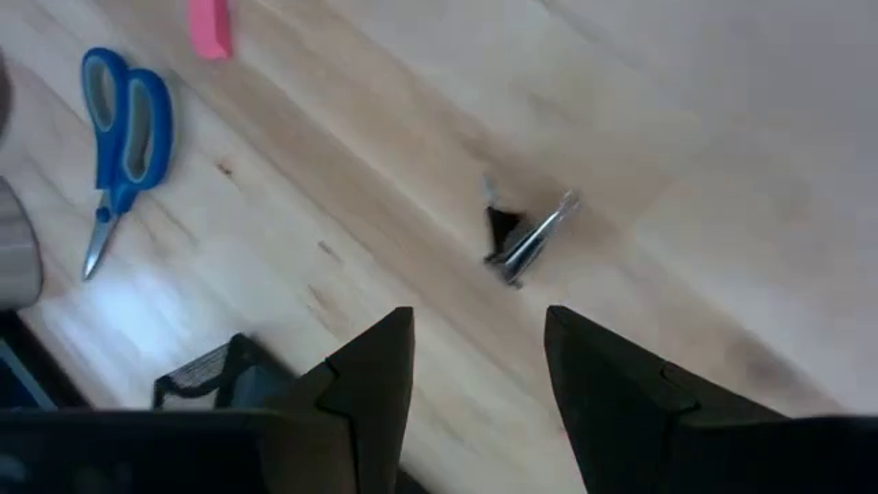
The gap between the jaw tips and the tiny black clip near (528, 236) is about 46 millimeters.
